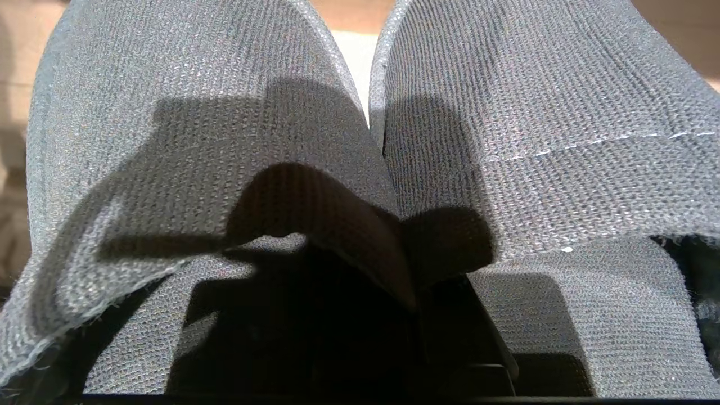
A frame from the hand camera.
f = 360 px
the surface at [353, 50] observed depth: 51.1 centimeters
